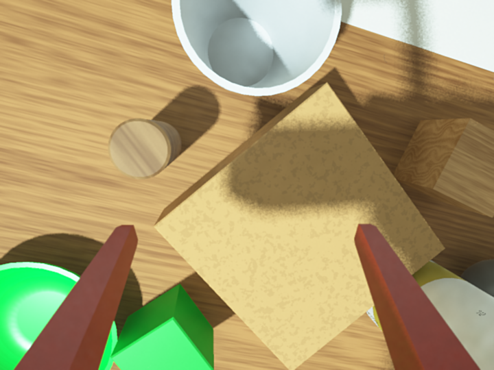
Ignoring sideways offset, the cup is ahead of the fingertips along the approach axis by 16.0 cm.
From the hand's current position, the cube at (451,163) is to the right.
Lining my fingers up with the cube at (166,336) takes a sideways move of 4.9 cm to the left.
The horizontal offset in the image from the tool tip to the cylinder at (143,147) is 5.1 cm to the left.
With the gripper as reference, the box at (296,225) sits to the right.
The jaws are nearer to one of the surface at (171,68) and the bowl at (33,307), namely the surface at (171,68).
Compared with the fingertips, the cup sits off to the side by 0.8 cm to the right.
